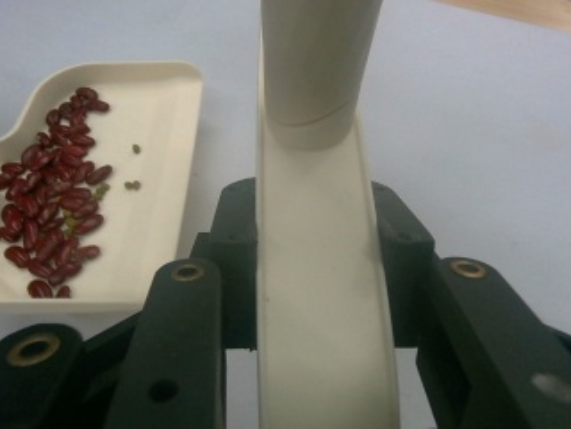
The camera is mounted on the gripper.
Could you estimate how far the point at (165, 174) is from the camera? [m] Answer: Approximately 0.217 m
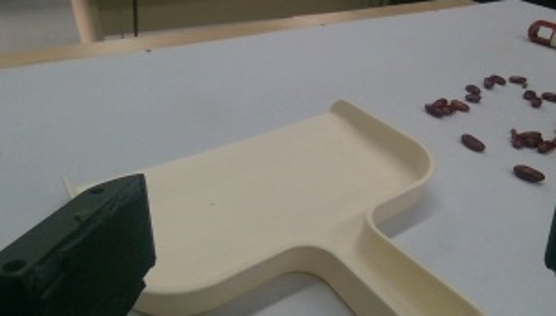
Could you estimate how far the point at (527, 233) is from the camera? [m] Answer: Approximately 0.192 m
